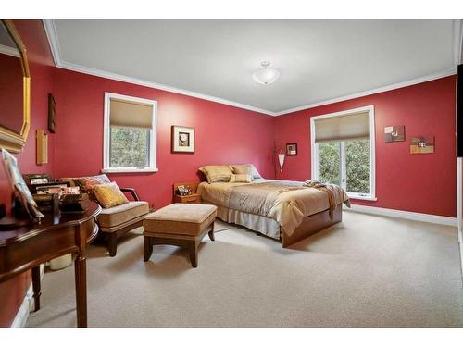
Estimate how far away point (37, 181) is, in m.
1.78
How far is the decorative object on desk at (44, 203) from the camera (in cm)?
121.2
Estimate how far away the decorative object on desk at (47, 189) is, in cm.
148.9
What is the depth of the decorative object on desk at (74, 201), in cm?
121.2
